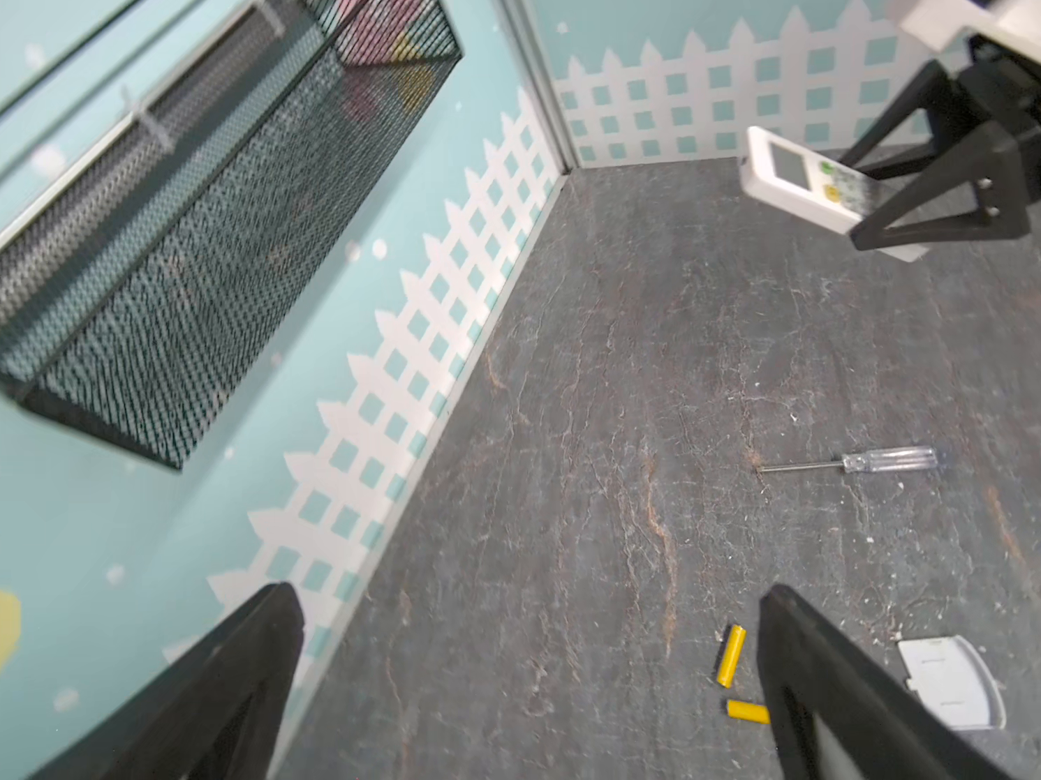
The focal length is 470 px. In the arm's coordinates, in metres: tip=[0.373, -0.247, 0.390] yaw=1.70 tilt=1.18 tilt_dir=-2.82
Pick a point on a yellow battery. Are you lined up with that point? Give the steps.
Yellow battery: at (736, 630)
Where the gripper would land if lowered straight down: (725, 713)
Offset right in the picture ≈ 0.023 m
Offset up in the picture ≈ 0.050 m
Picture right, in the arm's axes = (cos(yaw), sin(yaw)) = (cos(1.70), sin(1.70)) = (-0.129, 0.992)
Picture up, in the arm's axes = (-sin(yaw), cos(yaw)) = (-0.992, -0.129)
Move = offset right × picture right + offset up × picture up = 0.023 × (-0.129, 0.992) + 0.050 × (-0.992, -0.129) = (-0.053, 0.016) m
Target = tip + move = (0.373, -0.247) + (-0.053, 0.016) = (0.320, -0.231) m
Length of the move = √((-0.053)² + 0.016²) = 0.055 m
Lined up (within 0.02 m)? 0.055 ≥ 0.02, so no
